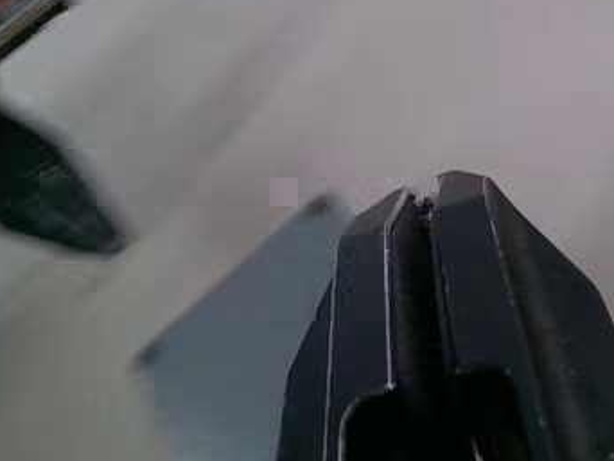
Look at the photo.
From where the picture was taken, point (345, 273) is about 7.7cm away.
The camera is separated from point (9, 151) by 22.1cm.
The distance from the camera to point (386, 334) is 6.8cm.
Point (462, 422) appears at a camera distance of 6.7cm.
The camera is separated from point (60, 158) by 22.4cm.
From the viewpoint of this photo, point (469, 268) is 6.9cm away.
